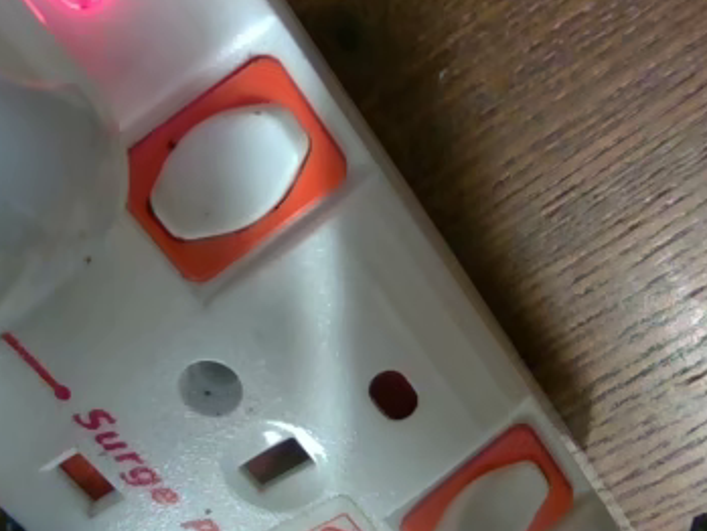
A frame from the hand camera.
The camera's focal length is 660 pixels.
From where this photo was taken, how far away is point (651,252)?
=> Approx. 9.6 centimeters
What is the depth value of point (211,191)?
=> Approx. 6.9 centimeters
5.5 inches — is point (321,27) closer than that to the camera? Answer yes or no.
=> Yes
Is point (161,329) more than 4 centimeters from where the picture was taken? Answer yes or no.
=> Yes
